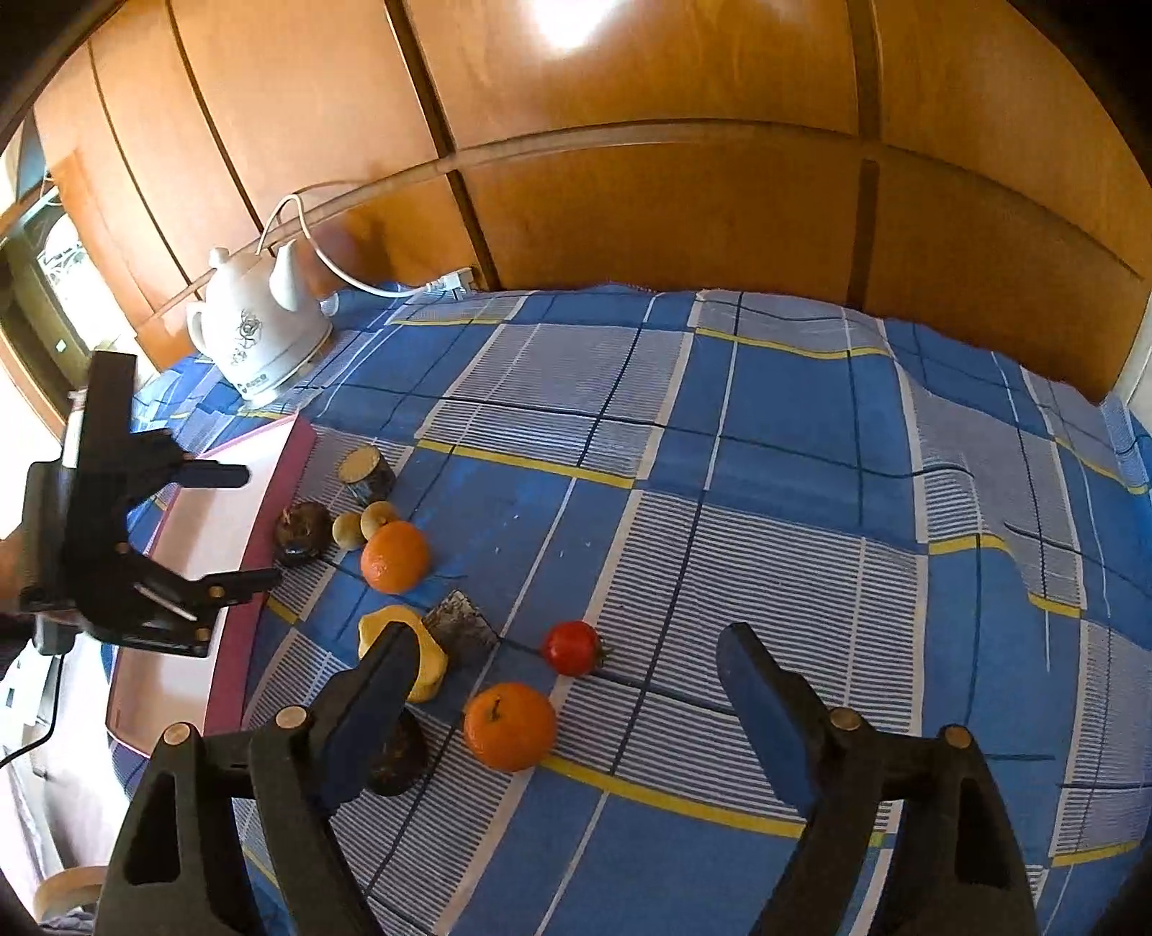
What is the Euclidean distance between the small orange at pixel (510, 726) and the tray at pixel (217, 519)? 14 in.
how far the white corded kettle at pixel (260, 339) from the red tomato at pixel (573, 649) 18 in.
Before the grasp: does the red tomato fit within a 1.9 in grip aperture? (yes/no) Yes.
If you measured from the camera, would the white corded kettle or the tray be closer? The tray.
